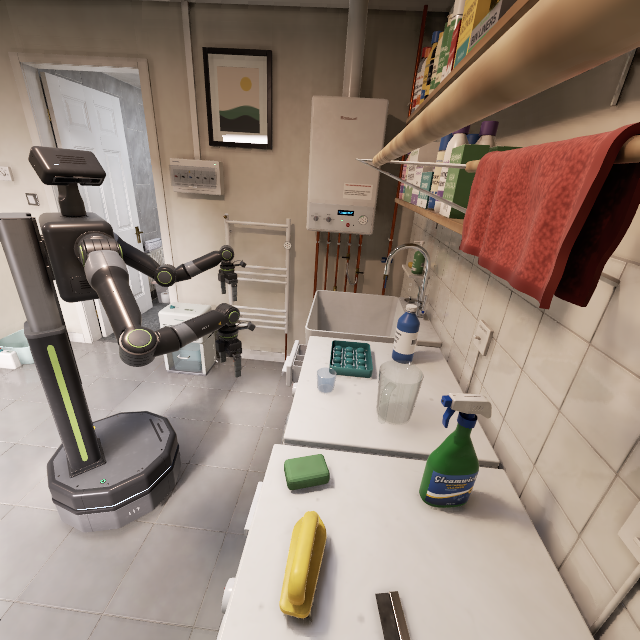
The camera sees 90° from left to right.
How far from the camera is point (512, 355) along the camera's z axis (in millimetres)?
834

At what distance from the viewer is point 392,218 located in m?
2.227

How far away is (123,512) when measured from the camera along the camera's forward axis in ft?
4.493

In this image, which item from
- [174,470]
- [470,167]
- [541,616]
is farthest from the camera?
[174,470]

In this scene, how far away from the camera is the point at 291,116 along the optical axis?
2.035 meters

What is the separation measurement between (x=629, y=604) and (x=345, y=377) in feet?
2.501

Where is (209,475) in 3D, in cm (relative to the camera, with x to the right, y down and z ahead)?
(-58.4, 82.2, 169.3)

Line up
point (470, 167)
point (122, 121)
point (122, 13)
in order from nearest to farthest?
point (470, 167) → point (122, 13) → point (122, 121)

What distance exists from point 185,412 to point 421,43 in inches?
103.02

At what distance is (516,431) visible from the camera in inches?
30.94

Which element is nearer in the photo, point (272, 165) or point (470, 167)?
point (470, 167)

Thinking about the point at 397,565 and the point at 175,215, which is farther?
the point at 175,215

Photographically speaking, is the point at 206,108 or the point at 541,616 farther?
the point at 206,108

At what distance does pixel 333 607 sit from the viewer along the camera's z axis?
1.668 feet

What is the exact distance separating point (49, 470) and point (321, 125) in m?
2.128

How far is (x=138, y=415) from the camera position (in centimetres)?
170.1

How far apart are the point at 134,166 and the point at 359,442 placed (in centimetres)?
373.9

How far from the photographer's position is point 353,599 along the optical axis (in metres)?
0.520

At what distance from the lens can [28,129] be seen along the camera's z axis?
2199 mm

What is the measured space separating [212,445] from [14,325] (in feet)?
7.231

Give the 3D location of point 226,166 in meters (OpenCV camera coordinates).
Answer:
(-0.638, -1.047, 2.185)

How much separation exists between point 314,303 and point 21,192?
2434mm

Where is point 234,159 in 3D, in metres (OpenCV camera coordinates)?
(-0.577, -1.084, 2.164)
